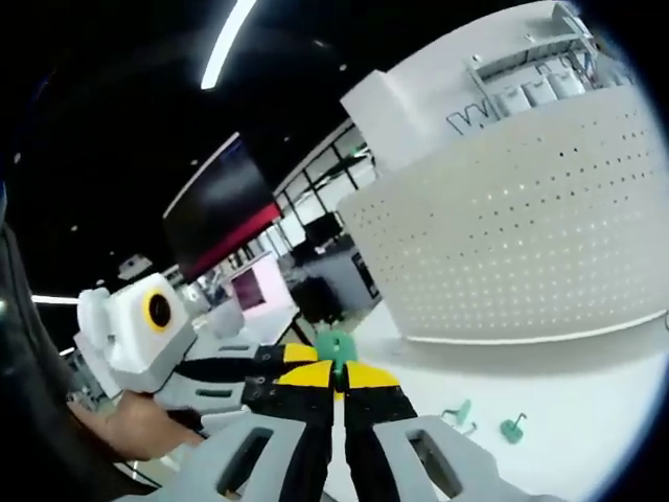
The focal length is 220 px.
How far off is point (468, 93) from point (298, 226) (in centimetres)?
471.9

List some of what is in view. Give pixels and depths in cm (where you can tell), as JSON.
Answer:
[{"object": "white table", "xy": [585, 397]}, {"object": "small green hook", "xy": [335, 346], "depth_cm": 12.5}, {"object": "plate", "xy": [523, 230], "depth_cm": 22.8}]

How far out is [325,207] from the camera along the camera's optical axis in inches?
186.43

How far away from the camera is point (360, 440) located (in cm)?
5.1

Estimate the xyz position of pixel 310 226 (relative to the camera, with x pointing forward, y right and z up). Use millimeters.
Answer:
(3018, -377, 446)

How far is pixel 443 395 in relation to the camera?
30.3 cm

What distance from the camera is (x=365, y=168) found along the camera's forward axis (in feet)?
11.995

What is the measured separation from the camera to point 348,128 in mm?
3414

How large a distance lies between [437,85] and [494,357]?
9.293 feet

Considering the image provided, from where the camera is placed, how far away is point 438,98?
1916 mm

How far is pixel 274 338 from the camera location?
0.674 m

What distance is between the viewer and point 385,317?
2.209ft

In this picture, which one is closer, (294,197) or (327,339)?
(327,339)

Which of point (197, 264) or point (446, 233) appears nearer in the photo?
point (446, 233)

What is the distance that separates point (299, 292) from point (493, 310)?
8.654 feet

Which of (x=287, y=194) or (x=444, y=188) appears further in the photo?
(x=287, y=194)

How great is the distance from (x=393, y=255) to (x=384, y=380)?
0.353 meters

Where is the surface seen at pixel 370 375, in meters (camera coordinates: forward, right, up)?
(0.089, 0.014, -0.053)
